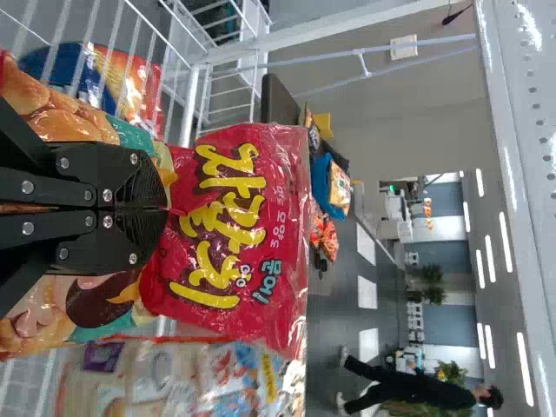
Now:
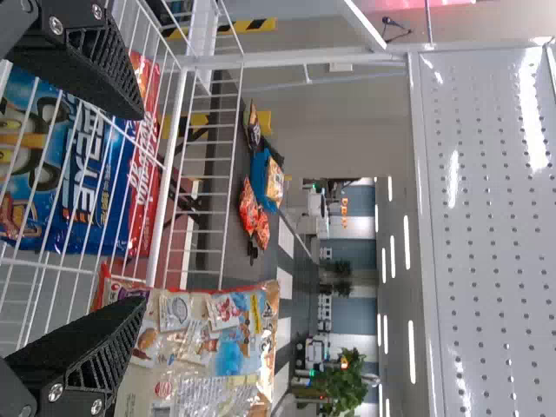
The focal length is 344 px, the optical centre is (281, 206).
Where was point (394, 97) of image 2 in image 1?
[471, 76]
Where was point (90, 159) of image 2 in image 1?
hidden
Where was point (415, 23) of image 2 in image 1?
out of view
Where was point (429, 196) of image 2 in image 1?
[524, 188]
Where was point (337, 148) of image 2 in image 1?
[408, 144]
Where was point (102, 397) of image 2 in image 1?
on the gripper
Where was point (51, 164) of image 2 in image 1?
hidden
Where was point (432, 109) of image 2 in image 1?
[517, 57]
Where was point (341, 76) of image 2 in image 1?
[404, 63]
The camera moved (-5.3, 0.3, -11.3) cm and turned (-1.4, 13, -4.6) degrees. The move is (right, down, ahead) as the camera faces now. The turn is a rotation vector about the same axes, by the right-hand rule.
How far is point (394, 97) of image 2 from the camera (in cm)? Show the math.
Match in image 1: (471, 76)
Lens distortion: small
With the camera's turn undone = (471, 76) rotated by (1.4, -13, 4.6) degrees = (389, 90)
Parallax in y = 90 − 97 = -7 px, too small to triangulate
Depth ≈ 165.4 cm
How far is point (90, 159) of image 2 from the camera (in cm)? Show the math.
Match in image 1: hidden, so can't triangulate
Depth ≈ 40.8 cm
